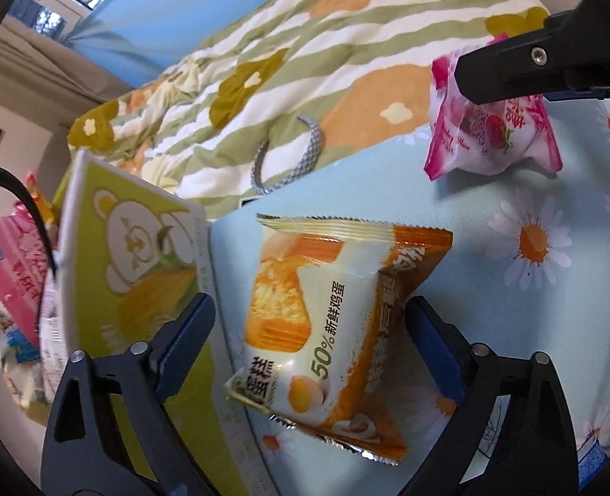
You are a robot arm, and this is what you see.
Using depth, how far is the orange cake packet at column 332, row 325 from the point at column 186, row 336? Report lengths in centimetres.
~5.6 centimetres
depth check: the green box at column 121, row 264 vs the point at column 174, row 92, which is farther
the point at column 174, row 92
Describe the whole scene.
A wrapped snack in orange and white packaging lies between the dark jaws of a gripper on a light blue daisy-patterned surface. To the left is a green and white box with a cartoon bear on it, and a small pink packet sits at the upper right. Behind them is striped fabric in green and white with large orange and mustard flowers.
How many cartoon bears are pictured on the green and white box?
One
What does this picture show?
A black gripper is positioned around an orange and white snack packet on a light blue surface with a daisy pattern, with a green and white box beside it and a pink packet behind.
